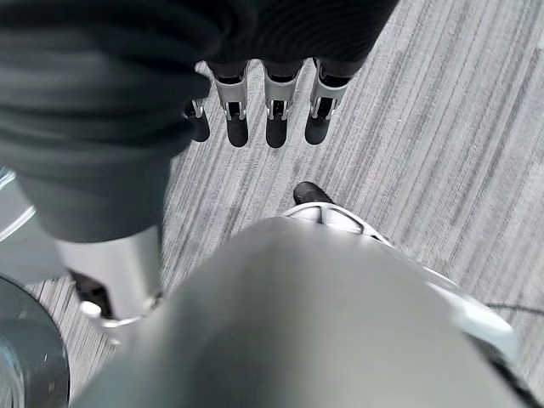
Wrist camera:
What's the distance from my viewpoint to the point at (507, 270)? A rough figure will do.

525 mm

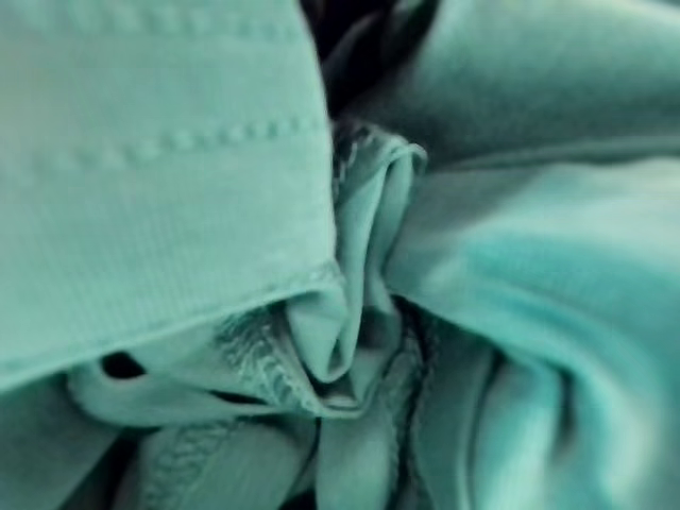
What's the distance from my viewpoint to the point at (600, 187)? A rough figure will do.

60 mm

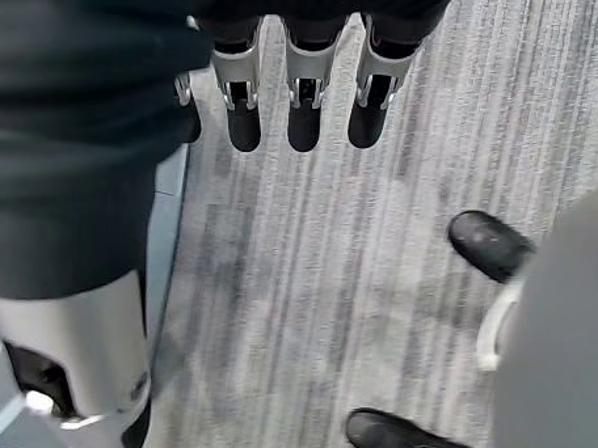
What's the distance from my viewpoint to the point at (252, 257)? A rough figure will do.

646 mm

